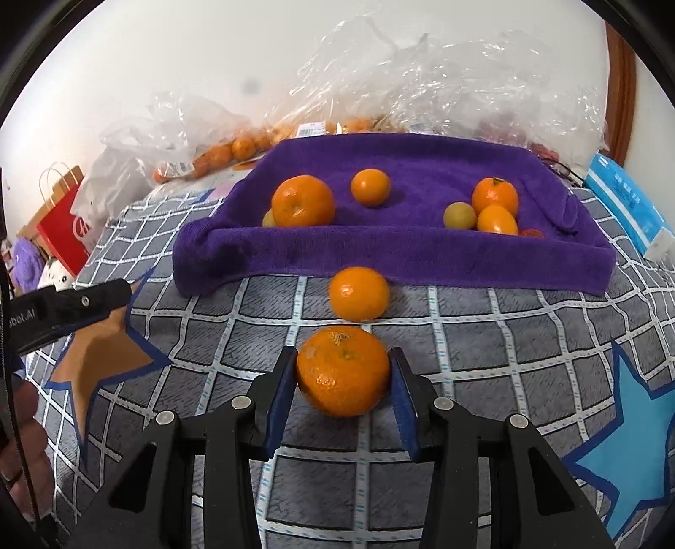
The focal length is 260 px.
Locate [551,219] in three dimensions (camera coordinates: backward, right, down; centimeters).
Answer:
(-18.6, 20.2, -6.6)

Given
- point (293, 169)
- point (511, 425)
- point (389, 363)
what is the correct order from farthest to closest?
point (293, 169) → point (389, 363) → point (511, 425)

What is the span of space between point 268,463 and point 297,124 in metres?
0.42

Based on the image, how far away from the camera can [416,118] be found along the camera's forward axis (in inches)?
11.36

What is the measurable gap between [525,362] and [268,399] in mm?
134

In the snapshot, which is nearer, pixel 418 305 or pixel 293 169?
pixel 418 305

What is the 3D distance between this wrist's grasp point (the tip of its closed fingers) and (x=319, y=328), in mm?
28

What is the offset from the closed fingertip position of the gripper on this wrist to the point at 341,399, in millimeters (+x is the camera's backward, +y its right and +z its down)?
(35, -1, 7)

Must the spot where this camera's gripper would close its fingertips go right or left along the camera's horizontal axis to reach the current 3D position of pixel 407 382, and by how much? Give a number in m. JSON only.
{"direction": "right", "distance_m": 0.022}

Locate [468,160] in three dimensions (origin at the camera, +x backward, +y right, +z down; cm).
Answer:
(-26.8, 15.6, -15.8)

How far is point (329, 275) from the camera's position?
170 millimetres

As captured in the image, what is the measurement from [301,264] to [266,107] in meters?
0.40

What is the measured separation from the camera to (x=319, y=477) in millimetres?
92

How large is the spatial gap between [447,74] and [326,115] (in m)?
0.19

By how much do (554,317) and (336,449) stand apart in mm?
156

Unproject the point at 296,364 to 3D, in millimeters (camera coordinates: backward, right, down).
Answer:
(-106, -19, 32)

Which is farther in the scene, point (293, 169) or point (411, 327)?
point (293, 169)

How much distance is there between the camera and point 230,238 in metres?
0.16

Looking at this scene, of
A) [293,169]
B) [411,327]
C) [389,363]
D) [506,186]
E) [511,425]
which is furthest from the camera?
[293,169]

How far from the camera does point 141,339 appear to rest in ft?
0.49

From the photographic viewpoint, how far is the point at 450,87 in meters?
0.25

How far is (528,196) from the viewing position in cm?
22.3

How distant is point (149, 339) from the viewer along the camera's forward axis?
15.0 cm

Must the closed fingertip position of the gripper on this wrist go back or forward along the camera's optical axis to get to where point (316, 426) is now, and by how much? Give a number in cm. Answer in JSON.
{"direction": "back", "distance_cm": 1.9}

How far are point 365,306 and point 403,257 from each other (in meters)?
0.04

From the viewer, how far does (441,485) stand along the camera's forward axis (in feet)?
0.15

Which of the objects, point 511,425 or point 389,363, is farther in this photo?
point 389,363
